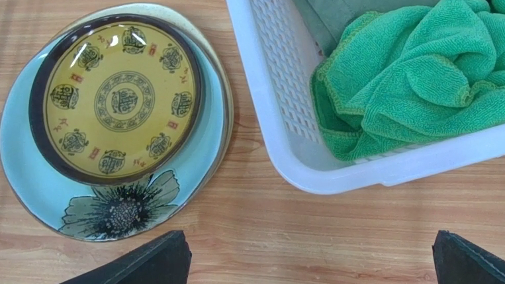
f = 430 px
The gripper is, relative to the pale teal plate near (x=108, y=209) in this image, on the right.
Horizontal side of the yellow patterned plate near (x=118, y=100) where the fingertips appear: right
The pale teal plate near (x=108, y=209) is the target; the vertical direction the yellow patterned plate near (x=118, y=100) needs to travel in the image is down.
